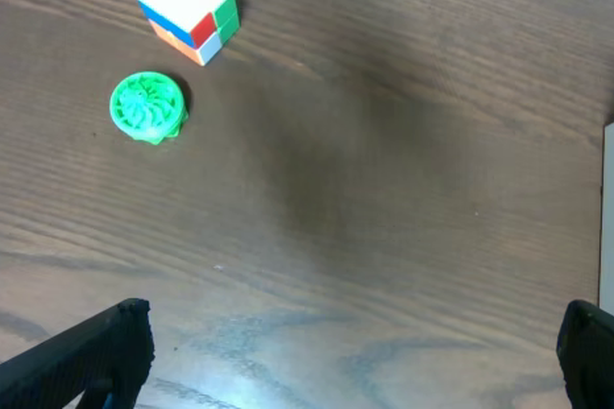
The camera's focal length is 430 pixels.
> To drag the colourful cube at (186,0) away from the centre of the photo, which way should it be pulled, left or right?
left
> Moving the green round toy at (149,112) which way, left or right, would make it less off-centre in the picture?
right
> If the colourful cube at (186,0) were shoved to the right across the picture, would it head toward the middle or the edge?
the middle
